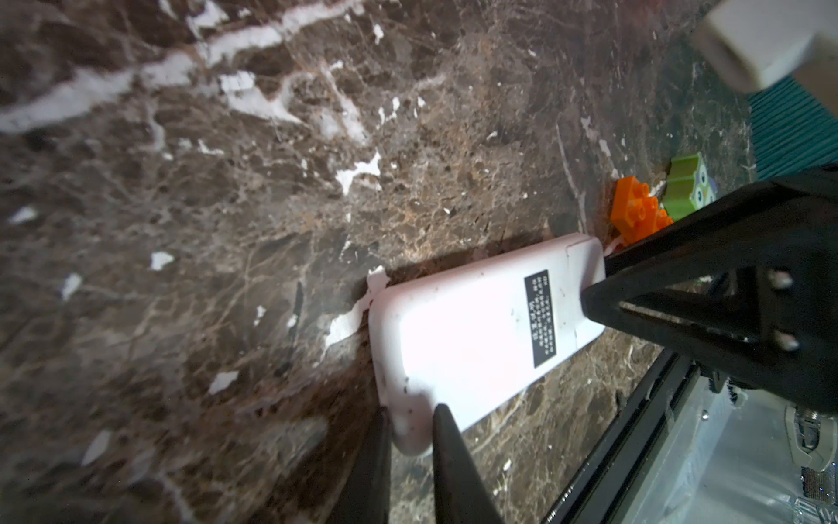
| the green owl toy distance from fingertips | 285 mm |
